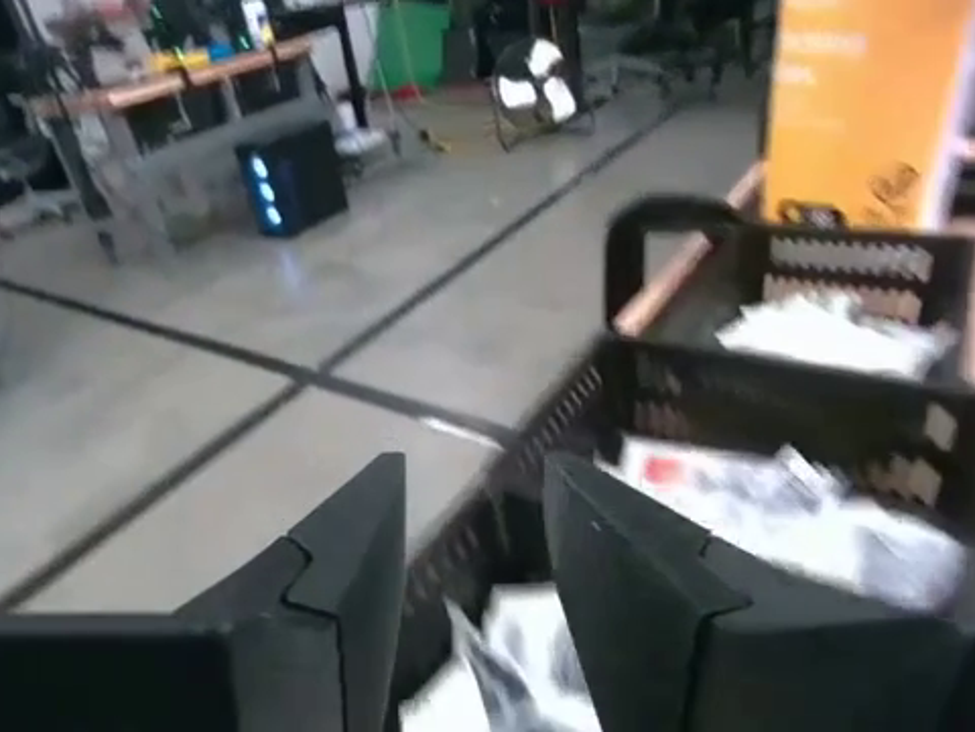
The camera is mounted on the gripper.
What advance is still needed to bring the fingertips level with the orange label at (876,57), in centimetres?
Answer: 30.9 cm
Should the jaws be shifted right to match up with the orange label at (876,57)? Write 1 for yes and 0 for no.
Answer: 1
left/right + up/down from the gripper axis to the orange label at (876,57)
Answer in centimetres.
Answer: right by 24.7 cm, up by 9.7 cm
